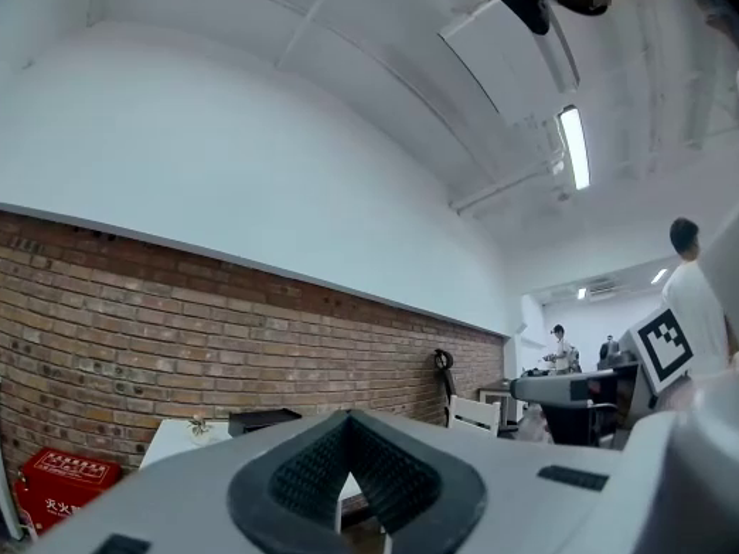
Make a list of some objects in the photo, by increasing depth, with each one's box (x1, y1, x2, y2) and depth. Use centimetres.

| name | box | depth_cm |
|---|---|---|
| small green plant | [188, 418, 210, 436] | 51.8 |
| black tray | [228, 408, 302, 436] | 60.6 |
| white chair | [447, 395, 501, 438] | 99.4 |

